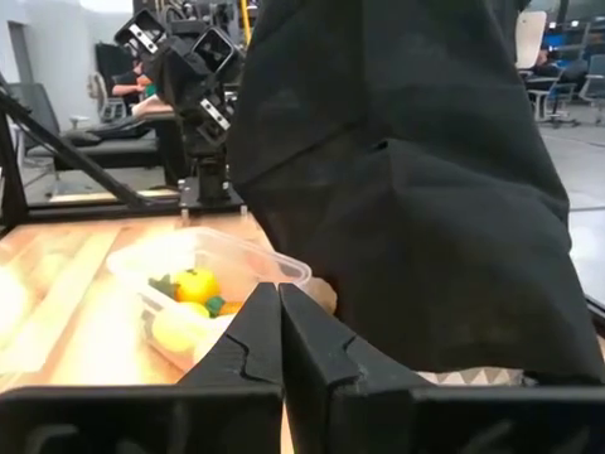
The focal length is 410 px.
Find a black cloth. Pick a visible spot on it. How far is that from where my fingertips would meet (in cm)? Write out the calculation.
Where the fingertips would meet: at (285, 298), depth ≈ 10.9 cm
Black cloth: at (393, 174), depth ≈ 28.4 cm
Forward = object depth − fingertip depth = 28.4 − 10.9 = 17.5 cm
Right of the fingertips ≈ 9.3 cm
Down from the fingertips ≈ -5.6 cm
Total distance = √(forward² + right² + down²) = √(17.5² + 9.3² + (-5.6)²) = 20.6 cm
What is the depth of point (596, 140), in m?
4.182
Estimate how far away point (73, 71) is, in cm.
409.3
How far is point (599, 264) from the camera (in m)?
2.000
